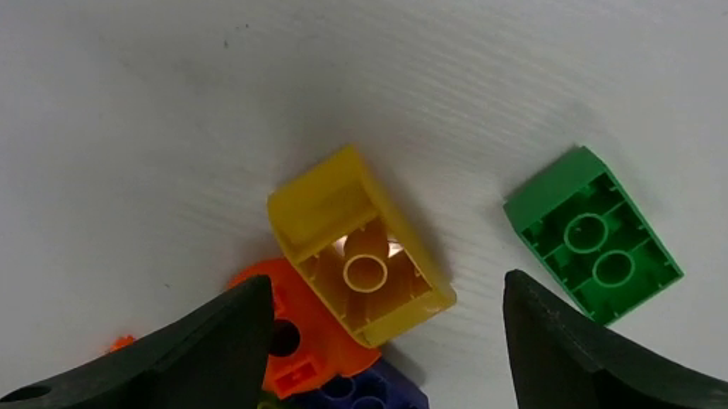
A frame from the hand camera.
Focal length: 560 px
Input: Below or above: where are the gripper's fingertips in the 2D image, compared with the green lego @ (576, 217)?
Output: below
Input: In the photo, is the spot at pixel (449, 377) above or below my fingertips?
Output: below
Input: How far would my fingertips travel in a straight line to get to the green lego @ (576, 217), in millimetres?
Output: 58 mm
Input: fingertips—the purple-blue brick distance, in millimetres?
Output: 74 mm
